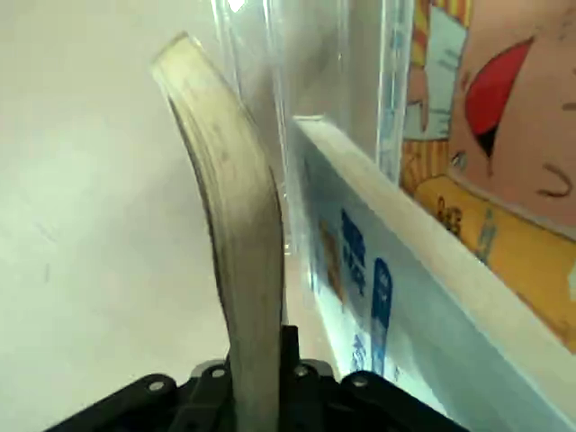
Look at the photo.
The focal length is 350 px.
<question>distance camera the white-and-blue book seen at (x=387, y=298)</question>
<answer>about 14.8 cm</answer>
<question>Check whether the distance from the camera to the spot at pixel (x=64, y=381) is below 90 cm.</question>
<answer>yep</answer>
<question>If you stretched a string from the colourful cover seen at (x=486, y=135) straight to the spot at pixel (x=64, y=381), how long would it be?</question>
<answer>about 74.4 cm</answer>
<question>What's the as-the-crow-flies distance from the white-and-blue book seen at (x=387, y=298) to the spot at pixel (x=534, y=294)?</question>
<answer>about 6.0 cm</answer>
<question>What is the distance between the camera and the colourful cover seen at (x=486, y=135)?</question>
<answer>about 10.3 cm</answer>
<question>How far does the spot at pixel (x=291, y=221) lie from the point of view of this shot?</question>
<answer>about 40.9 cm</answer>
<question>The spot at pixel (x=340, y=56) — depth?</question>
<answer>about 30.9 cm</answer>
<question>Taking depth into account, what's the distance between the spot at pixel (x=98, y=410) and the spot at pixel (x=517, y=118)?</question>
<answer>about 13.7 cm</answer>
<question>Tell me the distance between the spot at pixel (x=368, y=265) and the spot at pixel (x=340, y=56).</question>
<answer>about 22.3 cm</answer>
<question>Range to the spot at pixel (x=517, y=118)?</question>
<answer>about 9.1 cm</answer>
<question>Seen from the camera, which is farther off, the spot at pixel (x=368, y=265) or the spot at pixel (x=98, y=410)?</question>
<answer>the spot at pixel (x=368, y=265)</answer>
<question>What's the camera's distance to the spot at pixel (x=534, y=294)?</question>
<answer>about 9.4 cm</answer>
